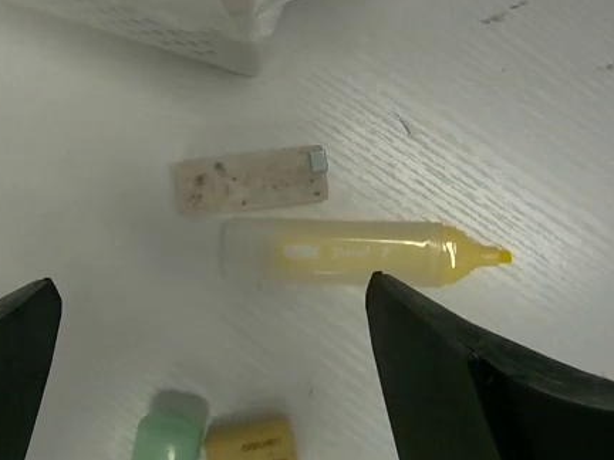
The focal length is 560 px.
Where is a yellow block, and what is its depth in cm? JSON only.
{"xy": [249, 456], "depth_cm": 20.7}
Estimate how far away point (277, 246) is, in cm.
20.6
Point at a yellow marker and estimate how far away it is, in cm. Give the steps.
Location: (429, 254)
Edges: (222, 250), (510, 255)
Span in the image = sqrt((510 - 222)^2 + (255 - 250)^2) = 288 px
True span: about 10.5 cm
Distance from the camera = focal length * true span / span in the image = 560 * 10.5 / 288 = 20.4 cm
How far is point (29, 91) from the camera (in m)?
0.222
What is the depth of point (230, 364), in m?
0.218
